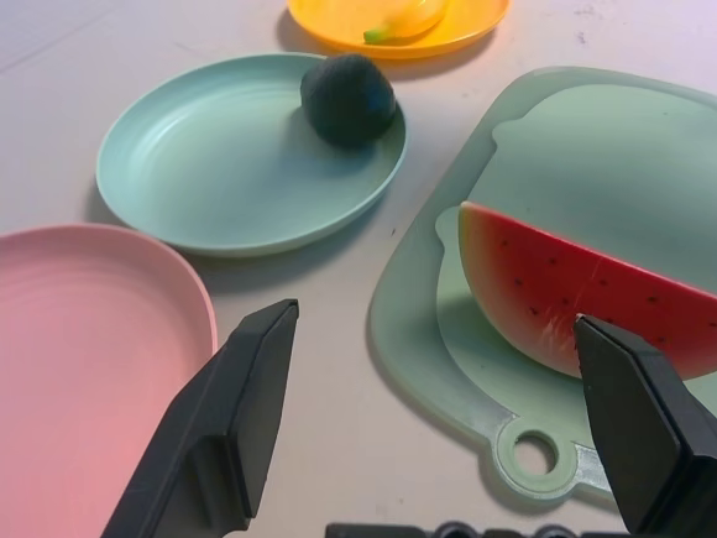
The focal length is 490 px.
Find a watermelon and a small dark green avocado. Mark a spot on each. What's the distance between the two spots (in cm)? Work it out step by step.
Watermelon: at (532, 278), depth ≈ 21.1 cm
Small dark green avocado: at (350, 105), depth ≈ 31.3 cm
Offset in the image plane ≈ 14.5 cm
Depth offset = 31.3 - 21.1 = 10.2 cm
Distance = √(offset in the image plane² + depth offset²) = √(14.5² + 10.2²) = 17.7 cm
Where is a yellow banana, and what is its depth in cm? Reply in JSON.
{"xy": [415, 21], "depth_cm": 43.7}
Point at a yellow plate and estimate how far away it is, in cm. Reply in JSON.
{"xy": [334, 21], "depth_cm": 45.5}
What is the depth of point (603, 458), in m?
0.11
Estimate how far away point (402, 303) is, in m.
0.27
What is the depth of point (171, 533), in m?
0.07
